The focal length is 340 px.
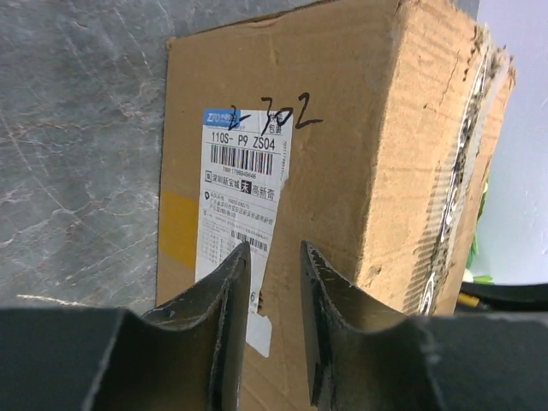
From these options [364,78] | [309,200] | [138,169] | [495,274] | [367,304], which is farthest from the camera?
[495,274]

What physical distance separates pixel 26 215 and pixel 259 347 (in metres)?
0.16

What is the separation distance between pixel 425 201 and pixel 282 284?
8.0 cm

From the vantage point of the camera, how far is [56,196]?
20.5 cm

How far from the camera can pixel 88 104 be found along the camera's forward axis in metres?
0.21

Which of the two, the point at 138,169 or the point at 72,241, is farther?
the point at 138,169

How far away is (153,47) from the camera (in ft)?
0.74

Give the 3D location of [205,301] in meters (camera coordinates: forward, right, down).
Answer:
(0.082, -0.018, 0.023)

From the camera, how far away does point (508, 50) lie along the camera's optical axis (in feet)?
2.07

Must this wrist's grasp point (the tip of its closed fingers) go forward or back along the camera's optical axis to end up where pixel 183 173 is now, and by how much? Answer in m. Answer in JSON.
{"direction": "forward", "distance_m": 0.076}

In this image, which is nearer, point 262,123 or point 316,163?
point 316,163

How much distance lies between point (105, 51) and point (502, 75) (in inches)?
9.31

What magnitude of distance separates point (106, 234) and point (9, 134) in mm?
82

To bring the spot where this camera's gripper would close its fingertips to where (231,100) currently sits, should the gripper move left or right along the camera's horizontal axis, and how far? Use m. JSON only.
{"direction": "left", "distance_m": 0.023}

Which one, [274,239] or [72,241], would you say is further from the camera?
[72,241]

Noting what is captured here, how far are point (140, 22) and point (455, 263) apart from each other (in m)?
0.26

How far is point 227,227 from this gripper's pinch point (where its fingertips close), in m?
0.05

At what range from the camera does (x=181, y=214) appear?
231 mm

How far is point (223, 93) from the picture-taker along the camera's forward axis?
186 mm

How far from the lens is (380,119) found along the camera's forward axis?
0.12m

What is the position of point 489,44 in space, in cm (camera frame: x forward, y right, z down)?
(16.6, 10.5, -8.1)

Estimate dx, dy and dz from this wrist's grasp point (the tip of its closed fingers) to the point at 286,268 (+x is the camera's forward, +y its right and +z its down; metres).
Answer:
(0.012, 0.006, 0.010)

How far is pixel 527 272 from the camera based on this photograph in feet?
2.34

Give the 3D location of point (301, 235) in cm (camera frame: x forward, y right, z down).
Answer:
(15.3, 1.0, 1.3)

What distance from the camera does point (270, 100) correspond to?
0.16 meters

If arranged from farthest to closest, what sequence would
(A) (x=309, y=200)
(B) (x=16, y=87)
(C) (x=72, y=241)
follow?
(C) (x=72, y=241)
(B) (x=16, y=87)
(A) (x=309, y=200)

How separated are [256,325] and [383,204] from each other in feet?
0.32
